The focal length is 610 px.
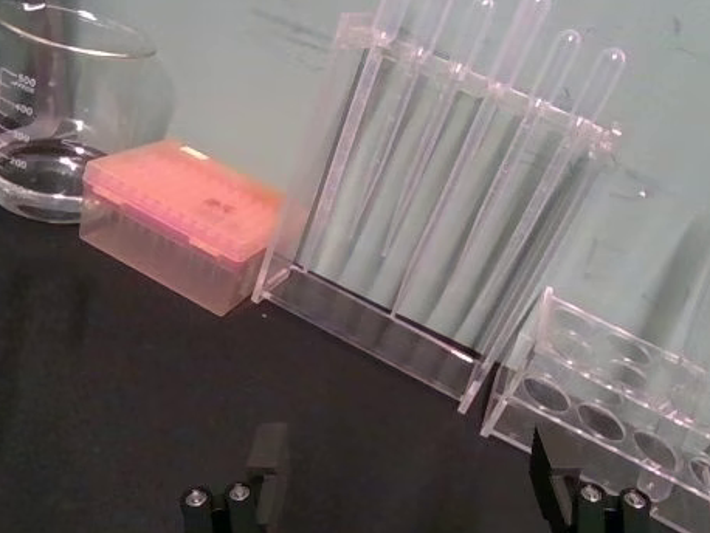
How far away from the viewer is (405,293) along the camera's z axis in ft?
1.430

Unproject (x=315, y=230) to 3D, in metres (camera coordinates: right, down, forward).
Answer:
(-0.028, -0.026, 0.437)

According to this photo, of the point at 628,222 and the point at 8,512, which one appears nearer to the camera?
the point at 8,512

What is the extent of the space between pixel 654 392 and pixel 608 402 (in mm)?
32

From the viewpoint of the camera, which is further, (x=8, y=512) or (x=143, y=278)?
(x=143, y=278)

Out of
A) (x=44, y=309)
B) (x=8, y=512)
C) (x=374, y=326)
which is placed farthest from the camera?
(x=374, y=326)

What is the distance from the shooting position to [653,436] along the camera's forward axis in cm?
38.7

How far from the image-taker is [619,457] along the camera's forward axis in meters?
0.362

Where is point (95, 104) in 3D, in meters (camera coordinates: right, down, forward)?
(-0.155, -0.097, 0.368)

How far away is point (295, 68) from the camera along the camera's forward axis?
1.326ft

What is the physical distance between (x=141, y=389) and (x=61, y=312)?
7.0cm

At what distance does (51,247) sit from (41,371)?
0.109 metres

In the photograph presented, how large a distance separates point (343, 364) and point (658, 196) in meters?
0.215

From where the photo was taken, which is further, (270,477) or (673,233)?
(673,233)

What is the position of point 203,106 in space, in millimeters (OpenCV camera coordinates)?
(-108, -115, 438)

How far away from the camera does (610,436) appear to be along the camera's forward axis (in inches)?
14.61

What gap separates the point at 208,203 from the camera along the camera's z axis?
15.04 inches

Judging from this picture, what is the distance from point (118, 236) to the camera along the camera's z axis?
0.383 m

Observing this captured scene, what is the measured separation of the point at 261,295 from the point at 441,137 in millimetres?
154

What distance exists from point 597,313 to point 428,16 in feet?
0.714

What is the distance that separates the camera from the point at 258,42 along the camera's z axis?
16.00 inches

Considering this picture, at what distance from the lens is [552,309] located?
1.281 ft

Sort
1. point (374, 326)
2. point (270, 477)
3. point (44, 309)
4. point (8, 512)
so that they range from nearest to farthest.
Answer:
1. point (270, 477)
2. point (8, 512)
3. point (44, 309)
4. point (374, 326)
